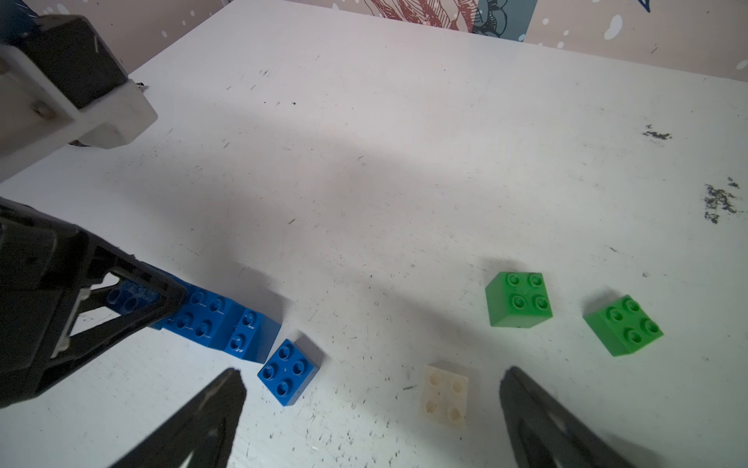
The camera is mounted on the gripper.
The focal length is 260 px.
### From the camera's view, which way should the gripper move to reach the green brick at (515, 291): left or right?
right

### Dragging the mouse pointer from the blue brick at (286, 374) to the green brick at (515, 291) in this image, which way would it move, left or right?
right

